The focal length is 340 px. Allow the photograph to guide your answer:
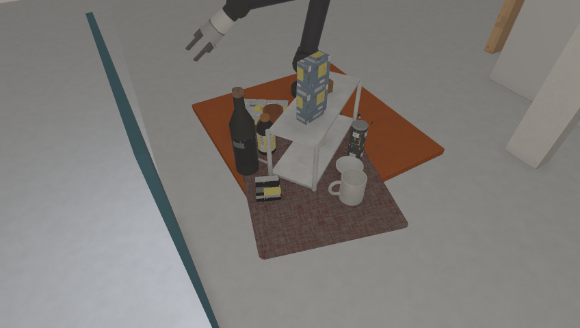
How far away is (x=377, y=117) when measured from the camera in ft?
4.352

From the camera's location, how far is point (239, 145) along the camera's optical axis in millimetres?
1019

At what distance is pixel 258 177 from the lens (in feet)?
3.491

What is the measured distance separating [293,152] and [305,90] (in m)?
0.299

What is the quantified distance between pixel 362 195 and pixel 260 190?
30.7cm

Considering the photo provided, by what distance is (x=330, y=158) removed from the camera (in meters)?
1.151

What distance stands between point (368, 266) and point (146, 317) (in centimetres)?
98.9

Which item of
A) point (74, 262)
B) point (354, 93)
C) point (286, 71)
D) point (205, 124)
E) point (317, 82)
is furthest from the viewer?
point (286, 71)

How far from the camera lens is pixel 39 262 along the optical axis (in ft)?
5.221

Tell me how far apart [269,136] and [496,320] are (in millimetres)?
1226

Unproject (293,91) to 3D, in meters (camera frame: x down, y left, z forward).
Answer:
(-0.299, -0.016, 1.407)

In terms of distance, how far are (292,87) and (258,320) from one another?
3.208ft

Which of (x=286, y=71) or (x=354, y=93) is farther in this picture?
(x=286, y=71)

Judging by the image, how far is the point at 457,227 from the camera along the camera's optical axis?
1.716 meters

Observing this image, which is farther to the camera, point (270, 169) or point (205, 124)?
point (205, 124)

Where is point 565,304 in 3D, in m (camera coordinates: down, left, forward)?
(0.595, -1.169, 1.439)

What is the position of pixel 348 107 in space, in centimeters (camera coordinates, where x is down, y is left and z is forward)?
(-22.8, -23.7, 137.6)

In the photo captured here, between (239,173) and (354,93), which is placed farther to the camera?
(354,93)

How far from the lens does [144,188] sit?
75.46 inches

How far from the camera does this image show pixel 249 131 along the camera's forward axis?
3.253 feet

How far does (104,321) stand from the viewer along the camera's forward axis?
1400 mm

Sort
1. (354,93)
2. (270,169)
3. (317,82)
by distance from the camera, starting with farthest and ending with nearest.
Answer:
1. (354,93)
2. (270,169)
3. (317,82)

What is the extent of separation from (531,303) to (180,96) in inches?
95.65
